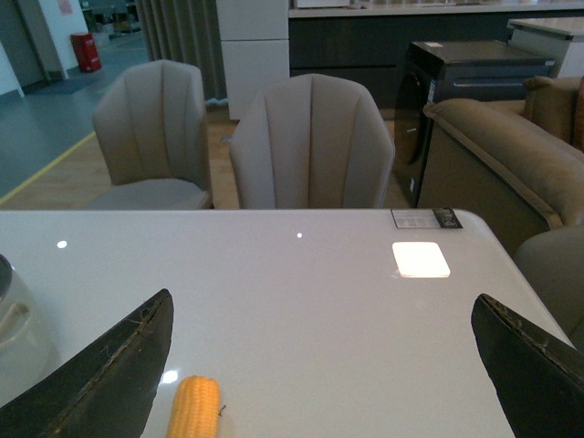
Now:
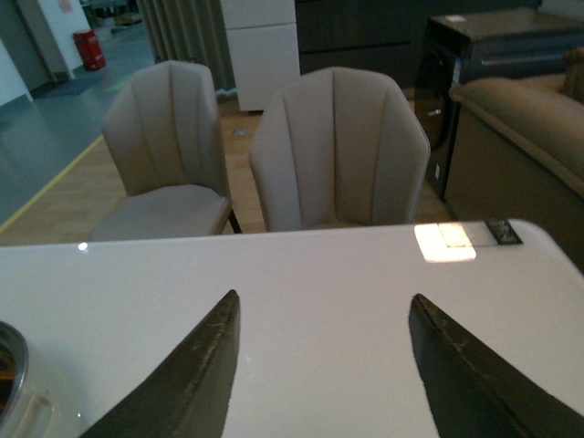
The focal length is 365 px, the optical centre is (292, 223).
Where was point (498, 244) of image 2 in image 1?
[441, 227]
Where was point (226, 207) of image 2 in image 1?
[207, 200]
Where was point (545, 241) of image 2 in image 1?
[483, 228]
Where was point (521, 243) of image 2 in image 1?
[461, 227]
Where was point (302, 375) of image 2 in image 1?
[256, 320]
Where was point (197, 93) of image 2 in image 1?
[186, 90]
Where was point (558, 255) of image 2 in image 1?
[493, 239]
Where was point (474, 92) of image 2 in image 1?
[445, 110]
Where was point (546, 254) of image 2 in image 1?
[482, 238]
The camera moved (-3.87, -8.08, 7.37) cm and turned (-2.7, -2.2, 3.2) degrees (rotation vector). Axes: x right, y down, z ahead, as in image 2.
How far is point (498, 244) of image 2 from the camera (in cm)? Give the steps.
In image 1: (441, 227)
Lens distortion: small
Corrected for the turn = (441, 227) rotated by (2.7, 2.2, -3.2) degrees = (457, 201)
Parallax in y = 201 - 244 = -43 px
Pixels from centre = 201 - 223 = -22 px
Depth = (focal length * move down - pixels from centre * move ahead) / parallax = (365 * (-8.08) - (-22) * 7.37) / (-43) = (-2949.2 - (-162.14)) / (-43) = -2787.06 / (-43) = 64.8 cm
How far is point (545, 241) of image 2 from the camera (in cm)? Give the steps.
In image 1: (483, 228)
Lens distortion: small
Corrected for the turn = (483, 228) rotated by (2.7, 2.2, -3.2) degrees = (501, 199)
Parallax in x = 501 - 545 = -44 px
Pixels from centre = 501 - 292 = 209 px
Depth = (focal length * move right - pixels from centre * move ahead) / parallax = (365 * (-3.87) - 209 * 7.37) / (-44) = (-1412.55 - 1540.33) / (-44) = -2952.88 / (-44) = 67.1 cm
